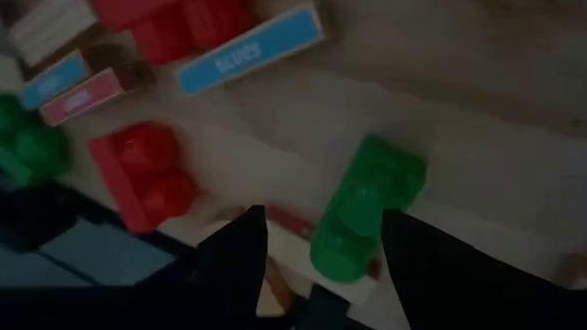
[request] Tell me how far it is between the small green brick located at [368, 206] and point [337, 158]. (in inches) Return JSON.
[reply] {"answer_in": 1.6}
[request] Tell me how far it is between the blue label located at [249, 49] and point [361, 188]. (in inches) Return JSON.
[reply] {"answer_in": 2.8}
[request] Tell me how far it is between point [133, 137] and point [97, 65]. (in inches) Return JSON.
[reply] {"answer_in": 1.7}
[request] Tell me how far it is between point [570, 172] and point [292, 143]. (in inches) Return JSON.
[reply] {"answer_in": 4.7}
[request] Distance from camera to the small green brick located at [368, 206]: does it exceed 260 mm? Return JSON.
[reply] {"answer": false}
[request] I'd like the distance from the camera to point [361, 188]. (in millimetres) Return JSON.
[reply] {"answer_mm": 131}
